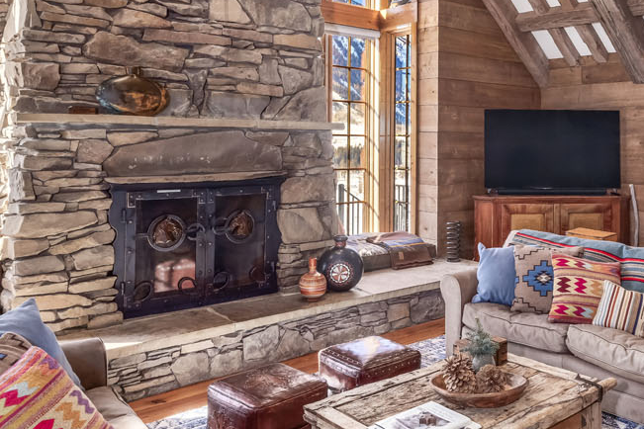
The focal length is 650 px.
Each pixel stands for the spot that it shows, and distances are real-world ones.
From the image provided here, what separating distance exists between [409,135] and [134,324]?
3.12 meters

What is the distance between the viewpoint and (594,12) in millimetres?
5176

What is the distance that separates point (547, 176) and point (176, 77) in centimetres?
350

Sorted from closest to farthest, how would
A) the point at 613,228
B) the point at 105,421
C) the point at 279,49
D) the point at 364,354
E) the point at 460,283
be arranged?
the point at 105,421 → the point at 364,354 → the point at 460,283 → the point at 279,49 → the point at 613,228

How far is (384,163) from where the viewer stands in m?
6.30

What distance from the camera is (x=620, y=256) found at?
11.9 feet

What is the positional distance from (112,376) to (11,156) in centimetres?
139

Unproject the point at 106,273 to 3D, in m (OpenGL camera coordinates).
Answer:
(-1.23, -0.32, -4.29)

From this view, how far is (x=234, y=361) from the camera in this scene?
4249mm

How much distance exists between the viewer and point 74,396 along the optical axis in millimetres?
2289

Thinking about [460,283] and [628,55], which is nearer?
[460,283]

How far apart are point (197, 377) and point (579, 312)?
225cm

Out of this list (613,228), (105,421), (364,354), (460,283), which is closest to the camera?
(105,421)

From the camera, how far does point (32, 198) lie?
161 inches

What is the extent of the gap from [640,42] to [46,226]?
15.5ft

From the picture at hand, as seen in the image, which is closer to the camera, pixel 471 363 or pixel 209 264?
pixel 471 363

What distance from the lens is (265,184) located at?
15.2 ft

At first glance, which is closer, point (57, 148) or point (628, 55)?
point (57, 148)

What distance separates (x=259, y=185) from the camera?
462 cm

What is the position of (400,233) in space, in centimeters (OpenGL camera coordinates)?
(77, -17, -614)

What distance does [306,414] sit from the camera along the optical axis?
2.54 metres

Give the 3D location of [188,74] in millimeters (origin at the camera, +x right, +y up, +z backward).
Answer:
(-829, 930, -4408)

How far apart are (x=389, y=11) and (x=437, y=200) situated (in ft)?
6.29
